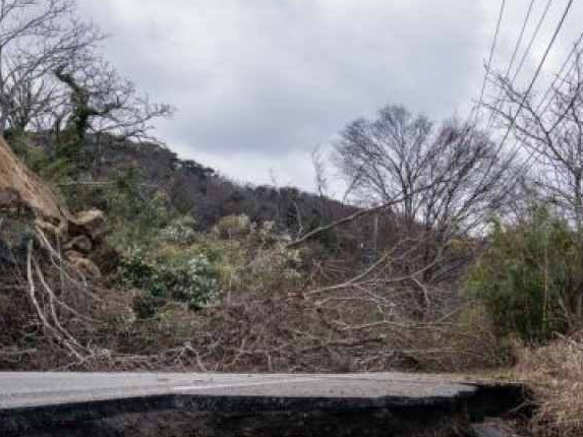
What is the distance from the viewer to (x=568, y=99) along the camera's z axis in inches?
481

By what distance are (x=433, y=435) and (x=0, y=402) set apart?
2.51m

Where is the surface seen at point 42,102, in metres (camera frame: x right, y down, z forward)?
(-7.33, -3.44, 25.89)

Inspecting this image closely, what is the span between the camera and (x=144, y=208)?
21994 millimetres

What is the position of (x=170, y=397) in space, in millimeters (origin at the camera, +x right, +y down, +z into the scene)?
(-485, 719, 3608)

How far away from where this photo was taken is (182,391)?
3.86 m

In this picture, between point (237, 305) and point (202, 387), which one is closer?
point (202, 387)

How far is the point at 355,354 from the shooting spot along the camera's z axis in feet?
36.5

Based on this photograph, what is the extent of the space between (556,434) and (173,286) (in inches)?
332

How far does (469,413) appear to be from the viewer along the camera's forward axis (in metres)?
6.00

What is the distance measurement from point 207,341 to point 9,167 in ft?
26.0

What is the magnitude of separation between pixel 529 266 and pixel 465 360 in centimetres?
126

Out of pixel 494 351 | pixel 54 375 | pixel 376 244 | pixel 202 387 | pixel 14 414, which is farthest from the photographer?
pixel 376 244

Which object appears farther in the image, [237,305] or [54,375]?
[237,305]

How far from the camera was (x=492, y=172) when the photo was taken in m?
21.1

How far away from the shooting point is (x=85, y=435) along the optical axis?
2.99m

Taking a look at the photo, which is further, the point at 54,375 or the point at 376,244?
the point at 376,244

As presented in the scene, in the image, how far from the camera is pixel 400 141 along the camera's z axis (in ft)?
116

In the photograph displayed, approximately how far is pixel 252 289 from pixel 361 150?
77.2 feet

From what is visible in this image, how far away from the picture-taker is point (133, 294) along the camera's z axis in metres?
12.7

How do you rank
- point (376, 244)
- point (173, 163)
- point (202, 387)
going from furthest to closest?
1. point (173, 163)
2. point (376, 244)
3. point (202, 387)

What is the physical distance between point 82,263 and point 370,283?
4.40 metres

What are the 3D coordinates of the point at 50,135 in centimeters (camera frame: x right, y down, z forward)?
(-699, -241, 2558)
